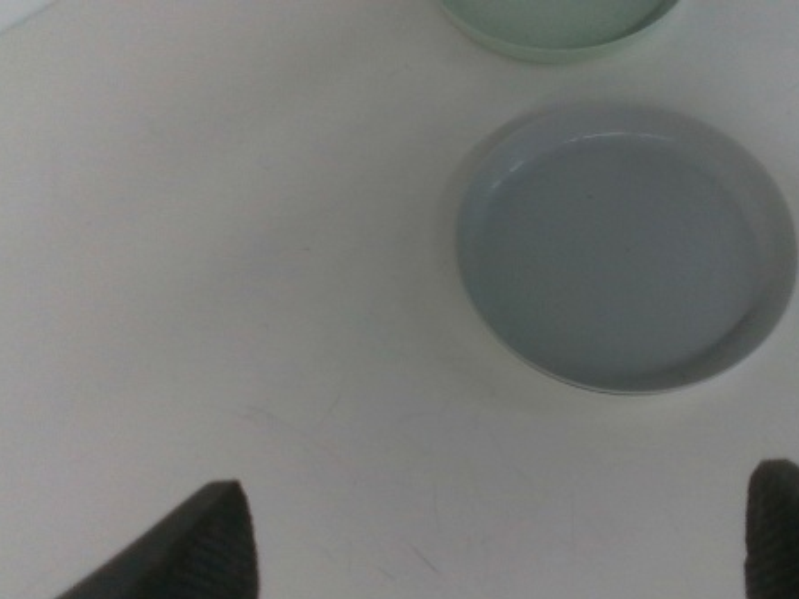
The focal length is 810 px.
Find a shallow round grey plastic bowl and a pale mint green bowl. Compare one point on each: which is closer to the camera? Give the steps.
Shallow round grey plastic bowl: pixel (626, 231), depth ≈ 45.5 cm
Pale mint green bowl: pixel (535, 29), depth ≈ 53.6 cm
Comparison: 45.5 < 53.6
Closer: shallow round grey plastic bowl
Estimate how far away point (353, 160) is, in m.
0.496
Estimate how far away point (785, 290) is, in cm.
42.3
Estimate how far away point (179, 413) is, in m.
0.427
